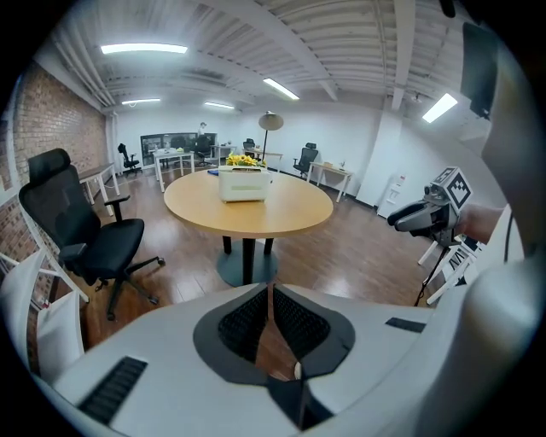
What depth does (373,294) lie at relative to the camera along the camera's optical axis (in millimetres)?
936

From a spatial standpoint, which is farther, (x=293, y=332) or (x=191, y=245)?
(x=191, y=245)

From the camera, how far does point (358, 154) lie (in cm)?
308.8

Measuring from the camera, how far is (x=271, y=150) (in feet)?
15.407

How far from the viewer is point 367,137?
110.76 inches

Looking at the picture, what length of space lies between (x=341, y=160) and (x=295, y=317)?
4.248 meters

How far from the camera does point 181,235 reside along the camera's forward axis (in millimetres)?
1287

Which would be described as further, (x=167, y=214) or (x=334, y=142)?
(x=334, y=142)

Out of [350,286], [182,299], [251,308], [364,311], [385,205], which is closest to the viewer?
[364,311]

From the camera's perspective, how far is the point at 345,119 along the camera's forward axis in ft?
9.867

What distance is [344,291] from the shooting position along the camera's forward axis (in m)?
0.979

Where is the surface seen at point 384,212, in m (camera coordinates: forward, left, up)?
(2.731, -2.854, 0.054)

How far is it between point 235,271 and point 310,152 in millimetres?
3919

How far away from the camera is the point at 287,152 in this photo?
14.304 ft

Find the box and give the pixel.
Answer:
(244, 184)

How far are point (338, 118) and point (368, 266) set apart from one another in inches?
159.85

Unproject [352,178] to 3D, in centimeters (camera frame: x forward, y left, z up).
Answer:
(335.8, -231.4, 106.1)

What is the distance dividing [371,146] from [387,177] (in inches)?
37.85
